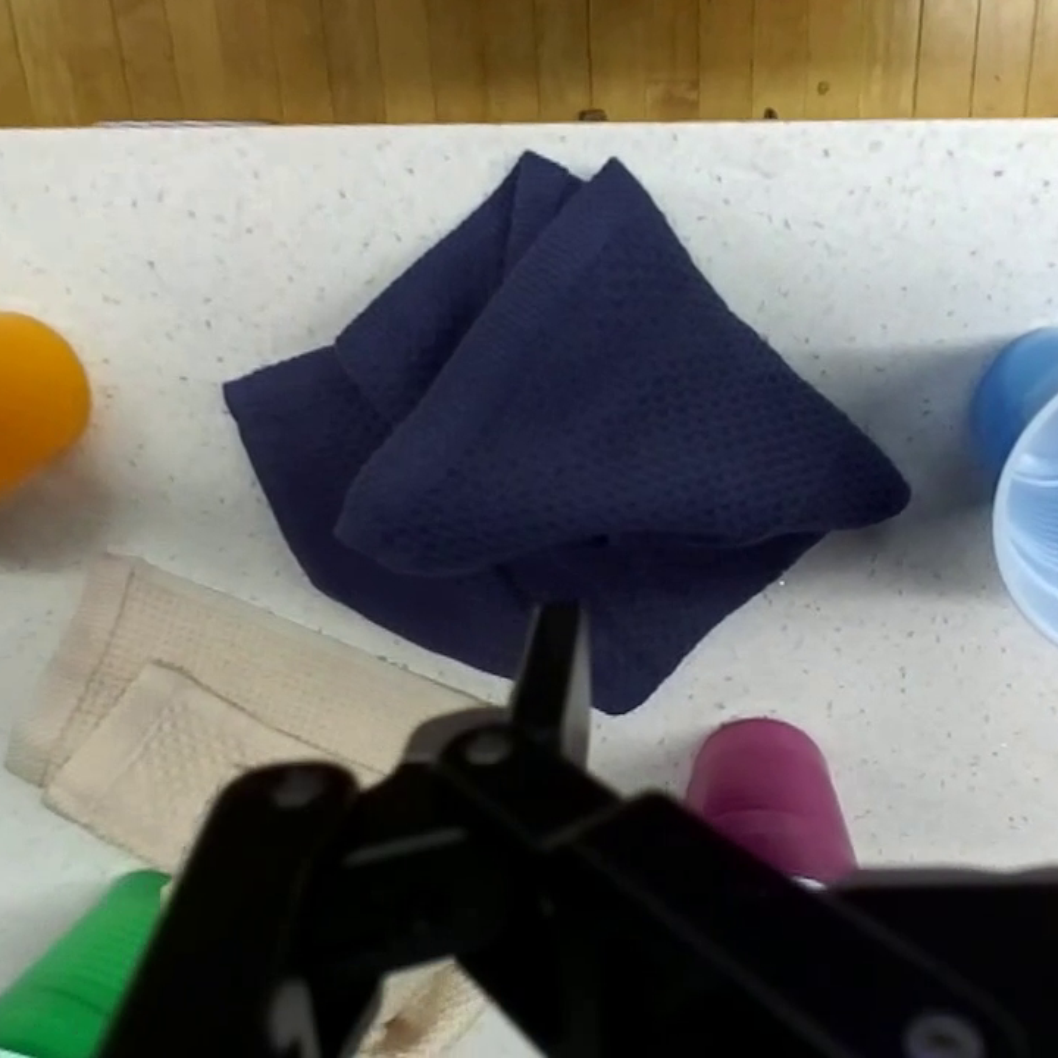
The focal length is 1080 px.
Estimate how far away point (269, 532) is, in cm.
43.5
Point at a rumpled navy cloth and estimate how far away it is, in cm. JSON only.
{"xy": [606, 426], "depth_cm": 35.1}
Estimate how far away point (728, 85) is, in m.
1.125
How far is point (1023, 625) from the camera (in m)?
0.425
